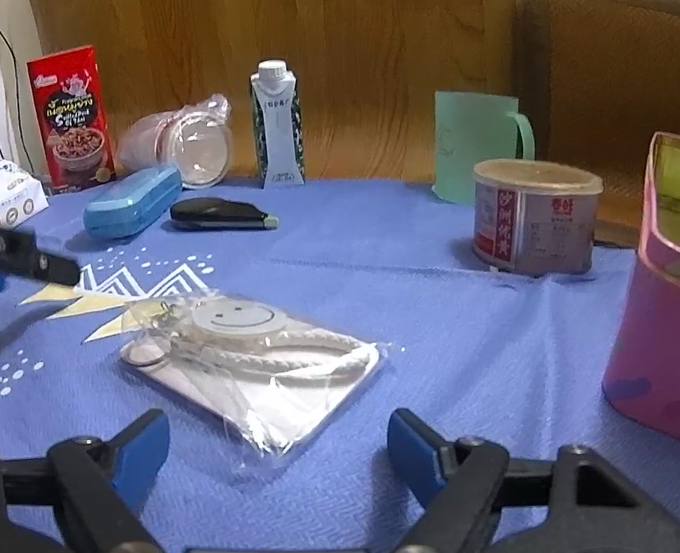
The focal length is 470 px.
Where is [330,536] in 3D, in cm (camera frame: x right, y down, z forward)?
(-0.1, 7.5, 12.4)

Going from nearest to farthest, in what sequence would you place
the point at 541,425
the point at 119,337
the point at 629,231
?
the point at 541,425 < the point at 119,337 < the point at 629,231

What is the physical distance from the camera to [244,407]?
0.162 m

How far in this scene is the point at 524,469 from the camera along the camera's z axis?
0.090 m

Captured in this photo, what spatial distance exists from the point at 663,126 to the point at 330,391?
17.10 inches

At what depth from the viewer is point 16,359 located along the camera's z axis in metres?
0.205

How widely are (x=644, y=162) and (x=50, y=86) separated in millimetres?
659

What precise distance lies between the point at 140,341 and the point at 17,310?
118mm

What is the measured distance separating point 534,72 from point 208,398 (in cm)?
43.0

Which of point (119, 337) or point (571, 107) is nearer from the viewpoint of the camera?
point (119, 337)

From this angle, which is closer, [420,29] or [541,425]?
[541,425]

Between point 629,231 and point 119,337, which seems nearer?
point 119,337

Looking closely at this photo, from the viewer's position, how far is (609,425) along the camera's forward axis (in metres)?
0.156

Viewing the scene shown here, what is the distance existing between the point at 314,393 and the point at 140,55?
0.596 metres

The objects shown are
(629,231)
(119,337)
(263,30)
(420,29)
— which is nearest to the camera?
(119,337)

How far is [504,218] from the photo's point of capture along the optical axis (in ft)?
0.870

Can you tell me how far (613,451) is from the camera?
0.474 feet

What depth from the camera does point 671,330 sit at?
0.136 m

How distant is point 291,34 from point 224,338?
17.40 inches

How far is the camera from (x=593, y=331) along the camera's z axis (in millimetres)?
208

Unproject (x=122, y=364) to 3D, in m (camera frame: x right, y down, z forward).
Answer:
(-0.100, 0.040, 0.203)

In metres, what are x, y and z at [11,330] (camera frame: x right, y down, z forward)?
(-0.192, 0.029, 0.232)

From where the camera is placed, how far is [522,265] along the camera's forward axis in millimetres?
266
